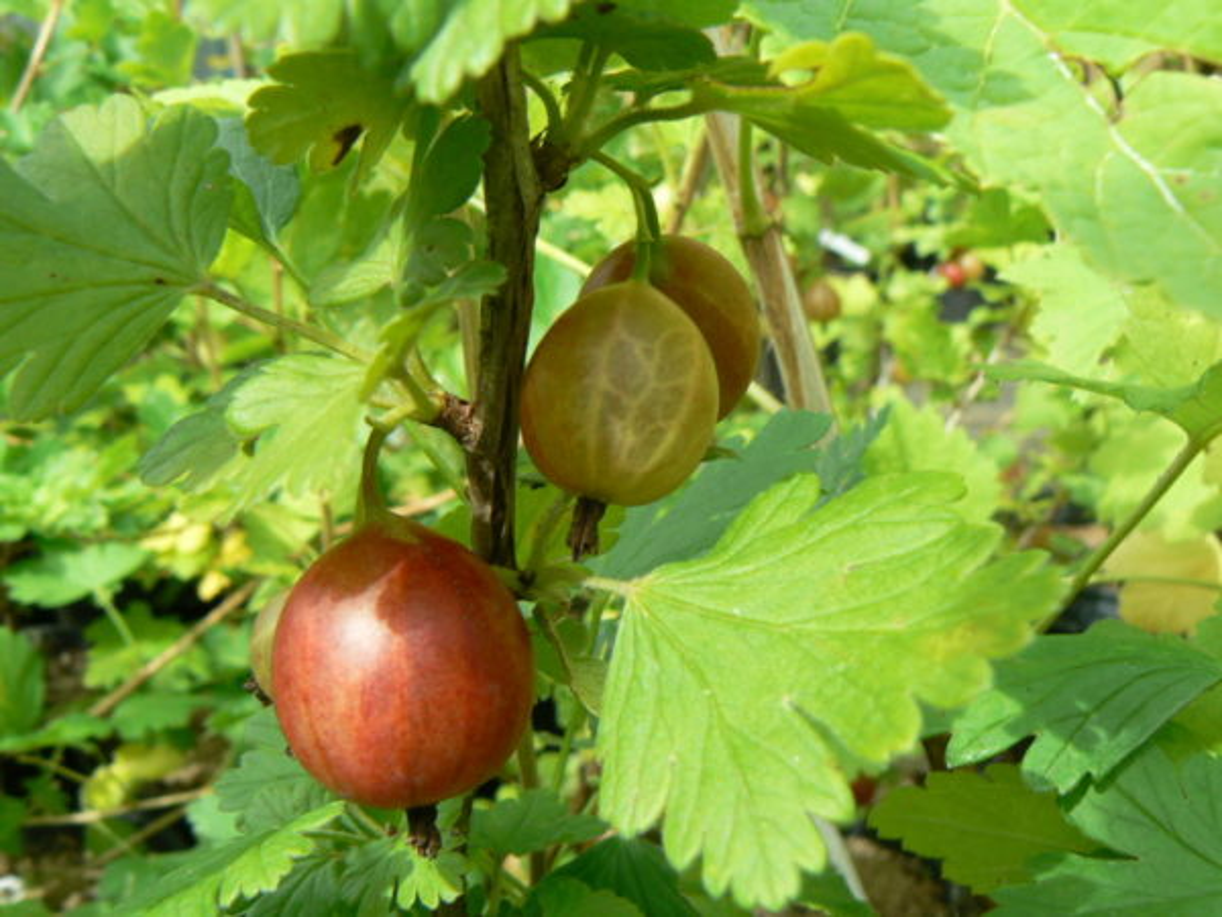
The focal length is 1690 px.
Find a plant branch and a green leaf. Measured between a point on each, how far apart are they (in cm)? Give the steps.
Plant branch: at (504, 310), depth ≈ 14.9 cm
Green leaf: at (799, 669), depth ≈ 14.4 cm
Gap in the image plane ≈ 4.0 cm
Depth gap = 14.9 − 14.4 = 0.5 cm
Total distance = √(gap in the image plane² + depth gap²) = √(4.0² + 0.5²) = 4.0 cm
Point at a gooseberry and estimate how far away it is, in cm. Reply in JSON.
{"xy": [402, 667], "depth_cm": 14.0}
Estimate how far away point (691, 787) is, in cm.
14.1
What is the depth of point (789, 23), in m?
0.13
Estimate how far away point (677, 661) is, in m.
0.15
